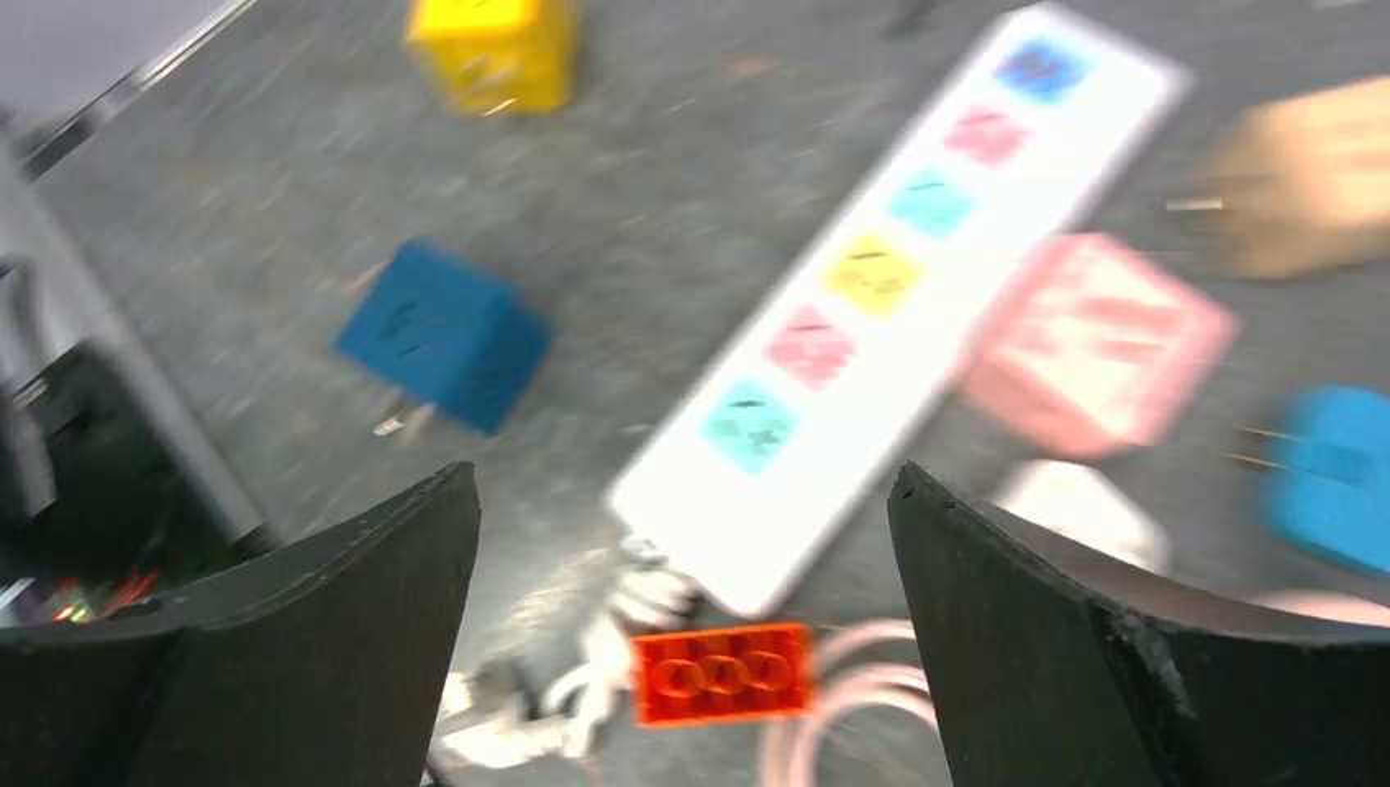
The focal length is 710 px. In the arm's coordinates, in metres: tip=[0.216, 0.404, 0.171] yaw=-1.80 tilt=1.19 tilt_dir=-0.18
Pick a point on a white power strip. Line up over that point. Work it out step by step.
White power strip: at (740, 487)
Where the gripper would land: (730, 537)
Gap right in the picture ≈ 0.004 m
Gap up in the picture ≈ 0.019 m
Picture right, in the arm's axes = (cos(yaw), sin(yaw)) = (cos(-1.80), sin(-1.80)) = (-0.227, -0.974)
Picture up, in the arm's axes = (-sin(yaw), cos(yaw)) = (0.974, -0.227)
Move = gap right × picture right + gap up × picture up = 0.004 × (-0.227, -0.974) + 0.019 × (0.974, -0.227) = (0.018, -0.008) m
New position = tip + move = (0.216, 0.404) + (0.018, -0.008) = (0.234, 0.396) m
Distance to move = √(0.018² + (-0.008)²) = 0.01970 m
Lined up already (within 0.02 m)? 0.01970 < 0.02, so yes
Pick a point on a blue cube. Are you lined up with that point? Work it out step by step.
Blue cube: at (441, 332)
Where the gripper would land: (730, 537)
Gap right in the picture ≈ -0.112 m
Gap up in the picture ≈ 0.081 m
Picture right, in the arm's axes = (cos(yaw), sin(yaw)) = (cos(-1.80), sin(-1.80)) = (-0.227, -0.974)
Picture up, in the arm's axes = (-sin(yaw), cos(yaw)) = (0.974, -0.227)
Move = gap right × picture right + gap up × picture up = -0.112 × (-0.227, -0.974) + 0.081 × (0.974, -0.227) = (0.104, 0.091) m
New position = tip + move = (0.216, 0.404) + (0.104, 0.091) = (0.320, 0.495) m
Distance to move = √(0.104² + 0.091²) = 0.138 m
Lined up (within 0.02 m)? 0.138 ≥ 0.02, so no
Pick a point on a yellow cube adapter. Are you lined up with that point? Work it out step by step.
Yellow cube adapter: at (489, 45)
Where the gripper would land: (730, 537)
Gap right in the picture ≈ -0.109 m
Gap up in the picture ≈ 0.228 m
Picture right, in the arm's axes = (cos(yaw), sin(yaw)) = (cos(-1.80), sin(-1.80)) = (-0.227, -0.974)
Picture up, in the arm's axes = (-sin(yaw), cos(yaw)) = (0.974, -0.227)
Move = gap right × picture right + gap up × picture up = -0.109 × (-0.227, -0.974) + 0.228 × (0.974, -0.227) = (0.247, 0.054) m
New position = tip + move = (0.216, 0.404) + (0.247, 0.054) = (0.463, 0.458) m
Distance to move = √(0.247² + 0.054²) = 0.253 m
Lined up (within 0.02 m)? 0.253 ≥ 0.02, so no
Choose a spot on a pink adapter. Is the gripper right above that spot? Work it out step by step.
Pink adapter: at (1102, 340)
Where the gripper would land: (730, 537)
Gap right in the picture ≈ 0.133 m
Gap up in the picture ≈ 0.064 m
Picture right, in the arm's axes = (cos(yaw), sin(yaw)) = (cos(-1.80), sin(-1.80)) = (-0.227, -0.974)
Picture up, in the arm's axes = (-sin(yaw), cos(yaw)) = (0.974, -0.227)
Move = gap right × picture right + gap up × picture up = 0.133 × (-0.227, -0.974) + 0.064 × (0.974, -0.227) = (0.032, -0.144) m
New position = tip + move = (0.216, 0.404) + (0.032, -0.144) = (0.248, 0.260) m
Distance to move = √(0.032² + (-0.144)²) = 0.148 m
Lined up (within 0.02 m)? 0.148 ≥ 0.02, so no
